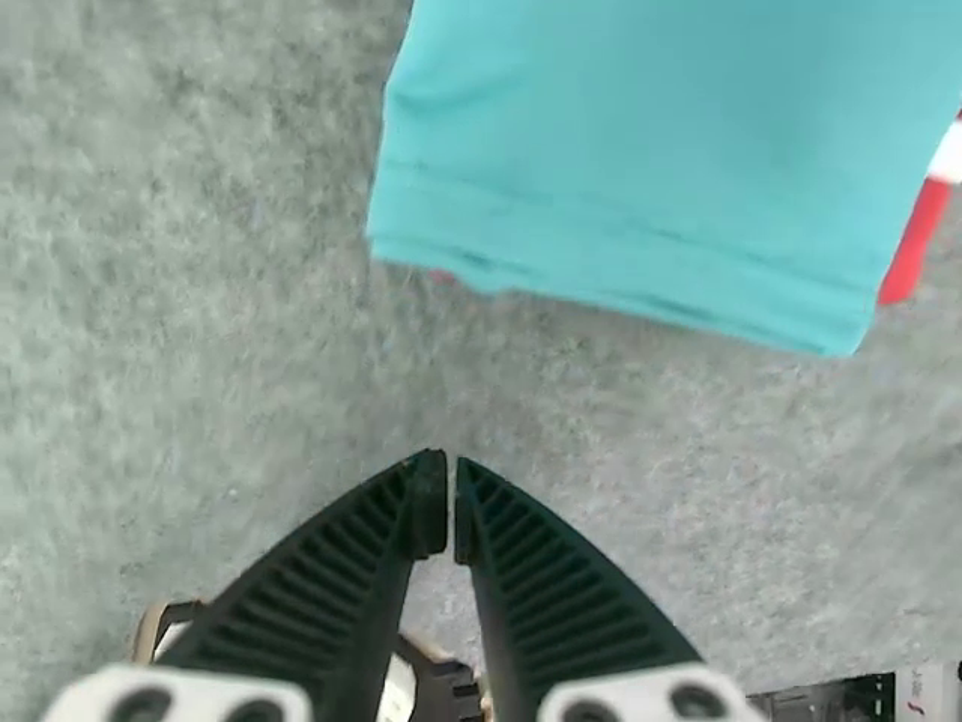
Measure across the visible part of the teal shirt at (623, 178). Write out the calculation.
Physical span ≈ 13.5 cm
Edge pixels: (375, 178), (923, 178)
Span in pixels = 923 − 375 = 548 px
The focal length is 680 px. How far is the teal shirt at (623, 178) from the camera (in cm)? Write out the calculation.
Distance = focal length × physical span ÷ span in pixels = 680 × 13.5 ÷ 548 = 16.8 cm
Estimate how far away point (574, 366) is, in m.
0.236
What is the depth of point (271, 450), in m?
0.244
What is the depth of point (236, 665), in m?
0.080
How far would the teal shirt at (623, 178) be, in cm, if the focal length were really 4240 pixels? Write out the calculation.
Distance = focal length × physical span ÷ span in pixels = 4240 × 13.5 ÷ 548 = 104.5 cm
